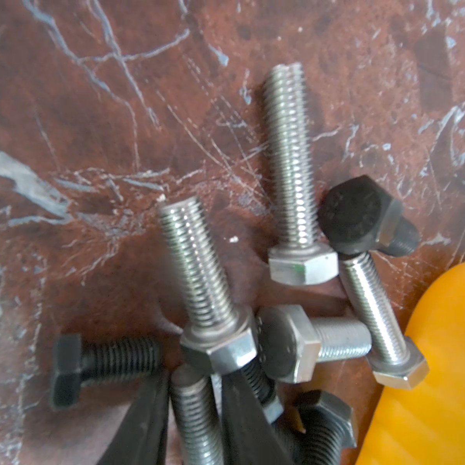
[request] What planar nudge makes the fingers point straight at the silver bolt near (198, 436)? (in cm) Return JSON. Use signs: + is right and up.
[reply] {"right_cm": 0.1, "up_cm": -1.0}
